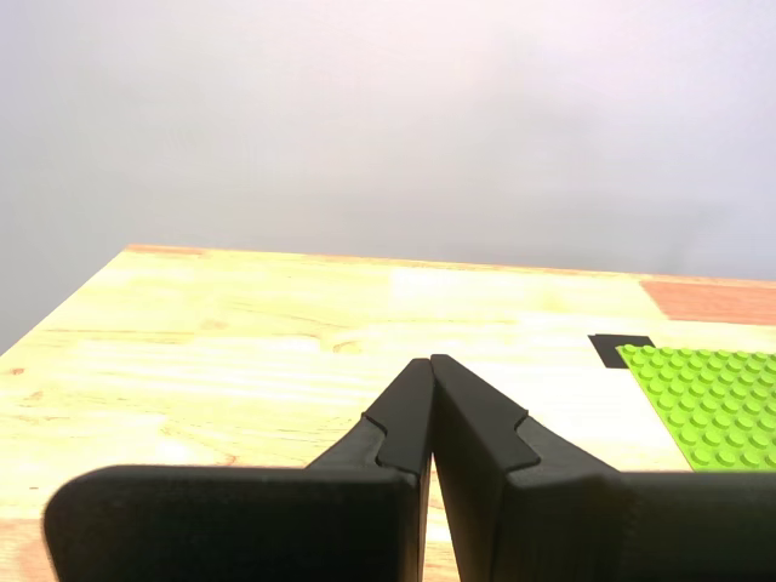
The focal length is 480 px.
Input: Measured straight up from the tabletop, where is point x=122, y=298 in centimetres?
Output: Roughly 0.0cm
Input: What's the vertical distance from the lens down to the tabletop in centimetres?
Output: Roughly 23.9cm
